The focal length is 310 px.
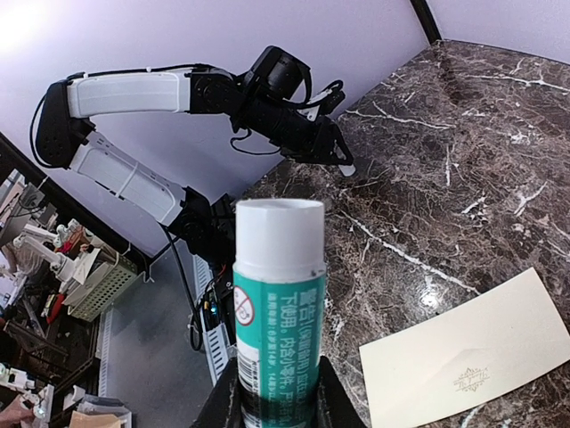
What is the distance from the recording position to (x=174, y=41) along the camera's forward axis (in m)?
0.537

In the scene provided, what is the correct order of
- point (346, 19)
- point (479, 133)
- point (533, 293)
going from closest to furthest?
1. point (533, 293)
2. point (479, 133)
3. point (346, 19)

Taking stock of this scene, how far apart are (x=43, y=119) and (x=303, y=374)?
0.453m

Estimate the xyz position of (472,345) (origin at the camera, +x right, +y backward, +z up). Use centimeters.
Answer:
(19.6, -24.3, -13.1)

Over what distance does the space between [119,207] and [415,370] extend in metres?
0.705

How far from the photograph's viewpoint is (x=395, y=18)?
0.638 meters

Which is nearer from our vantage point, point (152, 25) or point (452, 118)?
point (452, 118)

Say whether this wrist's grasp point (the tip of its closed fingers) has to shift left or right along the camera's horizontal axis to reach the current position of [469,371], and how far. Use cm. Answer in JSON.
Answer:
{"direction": "right", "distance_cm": 18.7}

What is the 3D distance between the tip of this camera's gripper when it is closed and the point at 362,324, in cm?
27.9

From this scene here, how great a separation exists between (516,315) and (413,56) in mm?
728

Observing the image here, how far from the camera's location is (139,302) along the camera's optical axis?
2.238 feet

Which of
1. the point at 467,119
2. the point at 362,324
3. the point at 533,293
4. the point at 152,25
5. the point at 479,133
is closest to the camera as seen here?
the point at 533,293

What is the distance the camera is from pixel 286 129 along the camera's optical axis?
17.18 inches

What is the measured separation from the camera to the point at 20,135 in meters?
0.510

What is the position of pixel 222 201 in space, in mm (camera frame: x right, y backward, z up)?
(-133, -735, 31)

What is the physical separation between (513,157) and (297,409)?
442 mm

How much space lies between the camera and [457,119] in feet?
1.459

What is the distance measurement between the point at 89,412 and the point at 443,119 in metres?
0.864

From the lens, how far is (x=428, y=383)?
0.247m

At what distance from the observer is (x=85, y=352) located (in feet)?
7.354

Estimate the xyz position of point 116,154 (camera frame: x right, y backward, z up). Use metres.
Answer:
(-0.246, -0.419, 0.092)

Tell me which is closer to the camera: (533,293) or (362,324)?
(533,293)

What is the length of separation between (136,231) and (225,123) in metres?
0.360

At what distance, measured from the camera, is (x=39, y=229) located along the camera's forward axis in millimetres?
968

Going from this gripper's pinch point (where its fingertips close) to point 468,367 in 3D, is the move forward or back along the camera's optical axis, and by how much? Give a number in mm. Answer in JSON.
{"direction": "forward", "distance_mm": 138}

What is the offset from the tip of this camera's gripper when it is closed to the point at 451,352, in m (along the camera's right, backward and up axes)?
(0.177, -0.159, -0.088)
